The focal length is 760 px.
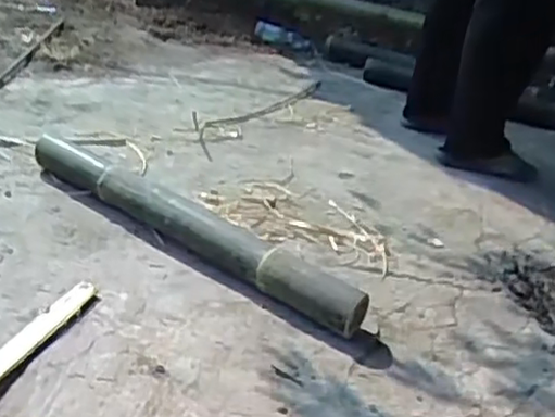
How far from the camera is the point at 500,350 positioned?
1413 mm

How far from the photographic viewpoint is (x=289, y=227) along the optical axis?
1.743 m

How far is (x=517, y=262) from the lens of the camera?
1.756m

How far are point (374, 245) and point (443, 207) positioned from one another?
0.327 meters

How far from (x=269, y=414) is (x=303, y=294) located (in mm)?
275

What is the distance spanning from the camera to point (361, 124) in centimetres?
267.6

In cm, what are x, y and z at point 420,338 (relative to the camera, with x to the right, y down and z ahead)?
(26.3, 23.8, 143.0)

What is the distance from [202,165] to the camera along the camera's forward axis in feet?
6.913

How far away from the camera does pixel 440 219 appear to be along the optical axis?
189.4cm

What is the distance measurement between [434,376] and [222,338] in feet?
1.211

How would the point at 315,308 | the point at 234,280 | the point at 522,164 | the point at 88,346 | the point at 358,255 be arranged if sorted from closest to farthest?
the point at 88,346
the point at 315,308
the point at 234,280
the point at 358,255
the point at 522,164

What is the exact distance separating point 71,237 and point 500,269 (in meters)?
0.935

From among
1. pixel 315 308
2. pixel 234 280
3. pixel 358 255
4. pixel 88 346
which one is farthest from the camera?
pixel 358 255

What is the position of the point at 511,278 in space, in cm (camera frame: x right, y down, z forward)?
(50.4, 15.1, 168.8)

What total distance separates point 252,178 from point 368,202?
1.018 feet

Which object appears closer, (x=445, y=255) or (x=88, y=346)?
(x=88, y=346)

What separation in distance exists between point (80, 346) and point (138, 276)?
271 millimetres

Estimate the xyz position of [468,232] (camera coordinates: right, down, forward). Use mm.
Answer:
(452, 57, 1838)

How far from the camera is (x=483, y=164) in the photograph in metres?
2.401

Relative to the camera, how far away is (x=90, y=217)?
1.694 metres

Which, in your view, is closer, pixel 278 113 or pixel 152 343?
pixel 152 343

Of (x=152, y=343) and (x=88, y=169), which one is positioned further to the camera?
(x=88, y=169)

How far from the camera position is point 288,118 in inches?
100.02
